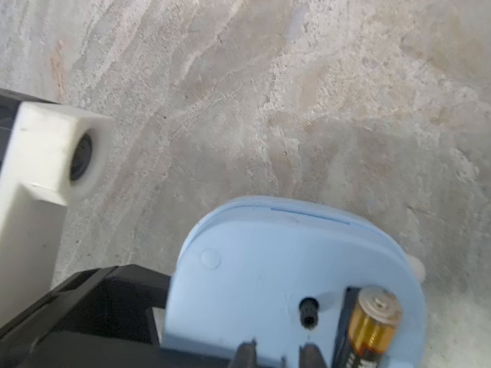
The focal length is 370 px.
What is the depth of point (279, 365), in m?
0.121
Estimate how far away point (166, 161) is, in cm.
24.3
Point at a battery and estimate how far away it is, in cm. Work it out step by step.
Position in the image: (375, 320)
Opposite edges: (340, 344), (380, 358)
Span in pixels = √((380 - 340)² + (358 - 344)²) = 42 px
Physical span ≈ 1.2 cm
Depth = focal length × physical span / span in pixels = 370 × 1.2 / 42 = 10.6 cm
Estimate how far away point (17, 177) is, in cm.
12.4
